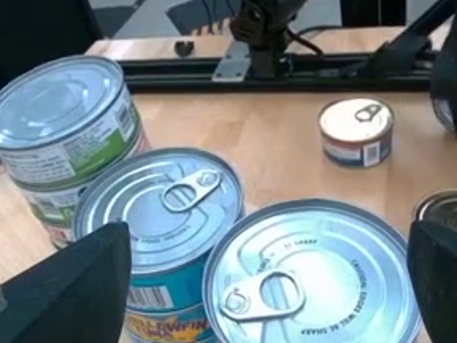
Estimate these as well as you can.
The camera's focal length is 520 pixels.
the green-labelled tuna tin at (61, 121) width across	79mm
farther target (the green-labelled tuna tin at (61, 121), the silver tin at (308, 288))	the green-labelled tuna tin
